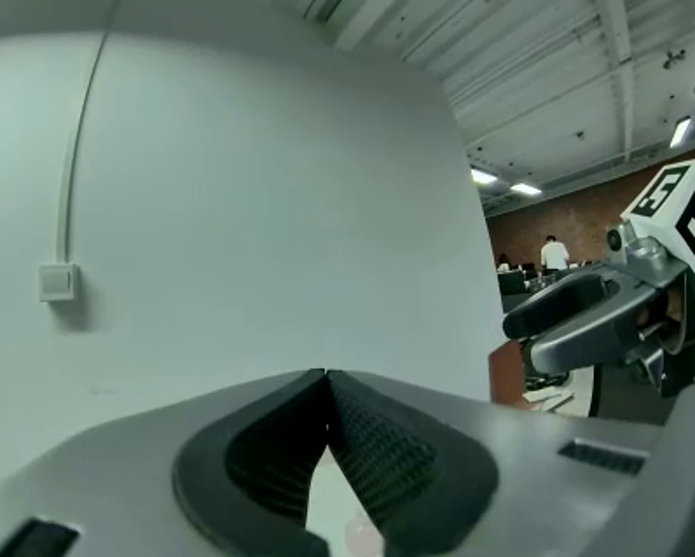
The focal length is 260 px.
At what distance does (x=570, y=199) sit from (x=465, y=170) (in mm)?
4975

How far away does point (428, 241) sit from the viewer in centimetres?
116.1

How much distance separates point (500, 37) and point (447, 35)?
38.8 centimetres

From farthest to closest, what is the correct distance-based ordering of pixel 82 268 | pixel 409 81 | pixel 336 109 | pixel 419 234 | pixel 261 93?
pixel 409 81 → pixel 419 234 → pixel 336 109 → pixel 261 93 → pixel 82 268

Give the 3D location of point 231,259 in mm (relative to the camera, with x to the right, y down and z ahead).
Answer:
(-309, -47, 662)

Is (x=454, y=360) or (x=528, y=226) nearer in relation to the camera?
(x=454, y=360)

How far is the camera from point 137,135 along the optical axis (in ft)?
1.699

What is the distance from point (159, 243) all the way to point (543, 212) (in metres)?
6.485

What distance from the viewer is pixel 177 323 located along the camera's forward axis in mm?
569

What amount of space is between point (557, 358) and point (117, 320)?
0.742 metres

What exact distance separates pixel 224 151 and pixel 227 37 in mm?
520

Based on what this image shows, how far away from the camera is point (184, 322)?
0.580 metres

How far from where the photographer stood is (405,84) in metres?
1.276

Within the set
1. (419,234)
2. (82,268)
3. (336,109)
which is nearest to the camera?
(82,268)

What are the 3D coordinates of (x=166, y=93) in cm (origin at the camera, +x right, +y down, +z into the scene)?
(-53.4, -53.8, 56.0)

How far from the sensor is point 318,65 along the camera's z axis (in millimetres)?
913

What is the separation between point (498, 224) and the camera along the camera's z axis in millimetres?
5530

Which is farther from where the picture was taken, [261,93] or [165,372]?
[261,93]

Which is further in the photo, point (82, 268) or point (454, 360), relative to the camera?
point (454, 360)

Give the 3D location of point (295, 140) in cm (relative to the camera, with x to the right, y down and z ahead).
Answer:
(-17.3, -47.0, 81.1)

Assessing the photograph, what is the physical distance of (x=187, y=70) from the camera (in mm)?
596

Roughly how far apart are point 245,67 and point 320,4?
0.640m

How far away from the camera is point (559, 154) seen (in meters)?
3.212
